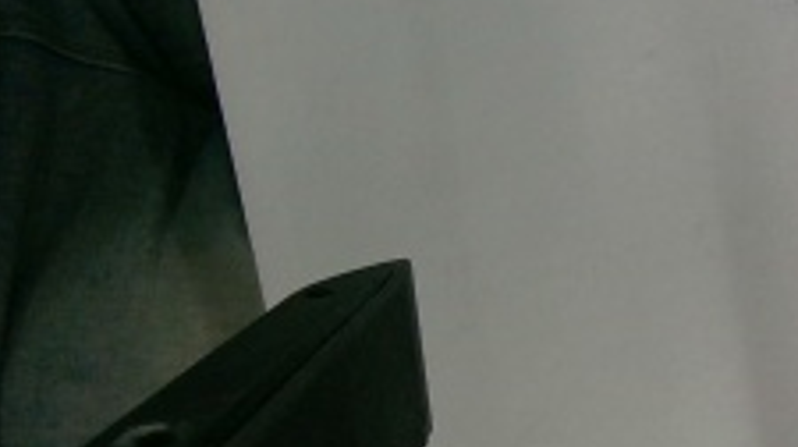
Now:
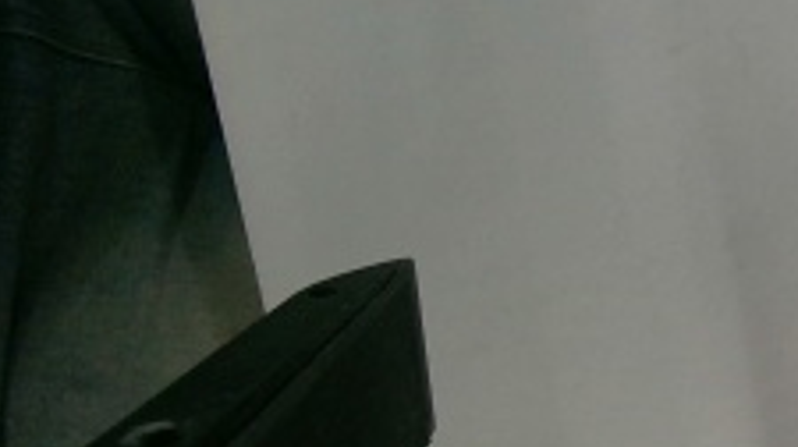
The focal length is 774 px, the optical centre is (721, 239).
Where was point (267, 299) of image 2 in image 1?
[267, 293]
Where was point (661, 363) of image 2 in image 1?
[636, 344]
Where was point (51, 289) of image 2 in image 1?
[46, 283]
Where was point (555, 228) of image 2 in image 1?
[537, 218]
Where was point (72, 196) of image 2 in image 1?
[67, 194]
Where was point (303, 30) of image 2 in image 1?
[303, 33]
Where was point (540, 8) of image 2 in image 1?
[526, 15]
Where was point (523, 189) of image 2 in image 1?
[508, 182]
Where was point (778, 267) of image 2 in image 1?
[744, 255]
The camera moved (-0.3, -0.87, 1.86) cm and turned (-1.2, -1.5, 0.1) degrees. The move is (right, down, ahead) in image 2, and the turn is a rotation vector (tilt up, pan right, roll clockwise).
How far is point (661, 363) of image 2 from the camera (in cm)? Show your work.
Match in image 1: (636, 344)
Lens distortion: small
Without the rotation = (636, 344) rotated by (1.2, 1.5, -0.1) degrees = (657, 327)
Shift in y = 327 − 363 = -36 px
Pixels from centre = 327 − 239 = 88 px
Depth = (focal length × move down − pixels from centre × move ahead) / shift = (774 × (-0.87) − 88 × 1.86) / (-36) = (-673.38 − 163.68) / (-36) = -837.06 / (-36) = 23.3 cm
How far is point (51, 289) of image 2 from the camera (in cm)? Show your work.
Match in image 1: (46, 283)
Lens distortion: too large to triangulate
Estimated depth ≈ 32.7 cm
